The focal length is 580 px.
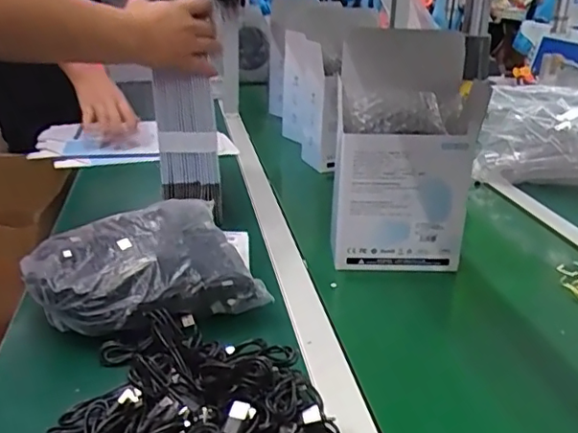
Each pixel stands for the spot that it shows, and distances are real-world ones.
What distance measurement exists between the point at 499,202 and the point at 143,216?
29.40 inches

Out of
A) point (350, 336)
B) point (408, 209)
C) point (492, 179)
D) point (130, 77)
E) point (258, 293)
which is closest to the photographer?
point (258, 293)

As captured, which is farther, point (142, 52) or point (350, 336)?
point (350, 336)

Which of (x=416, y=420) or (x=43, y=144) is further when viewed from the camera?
(x=43, y=144)

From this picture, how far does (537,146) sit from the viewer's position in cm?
111.8

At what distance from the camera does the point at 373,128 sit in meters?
0.713

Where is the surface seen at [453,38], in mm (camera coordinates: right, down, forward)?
(203, -219, 718)

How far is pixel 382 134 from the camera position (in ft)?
2.355

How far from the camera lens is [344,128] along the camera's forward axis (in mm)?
716

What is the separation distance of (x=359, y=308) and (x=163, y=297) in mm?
319

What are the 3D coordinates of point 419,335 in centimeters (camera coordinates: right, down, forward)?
(18.4, 16.8, 82.3)

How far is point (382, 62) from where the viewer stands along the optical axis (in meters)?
0.761

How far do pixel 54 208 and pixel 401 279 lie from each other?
0.734 meters

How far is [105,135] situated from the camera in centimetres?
129.5

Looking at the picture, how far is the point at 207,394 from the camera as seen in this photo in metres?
0.471

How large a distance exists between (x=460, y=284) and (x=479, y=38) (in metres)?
1.566

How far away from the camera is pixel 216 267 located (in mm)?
622

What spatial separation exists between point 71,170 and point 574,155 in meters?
0.930

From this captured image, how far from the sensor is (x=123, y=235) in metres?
0.624

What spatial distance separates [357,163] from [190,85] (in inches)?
10.63

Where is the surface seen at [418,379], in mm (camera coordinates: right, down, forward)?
(187, 237, 844)

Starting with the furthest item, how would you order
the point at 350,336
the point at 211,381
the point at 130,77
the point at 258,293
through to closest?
the point at 130,77 > the point at 350,336 > the point at 258,293 > the point at 211,381

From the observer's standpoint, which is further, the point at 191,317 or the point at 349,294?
the point at 349,294
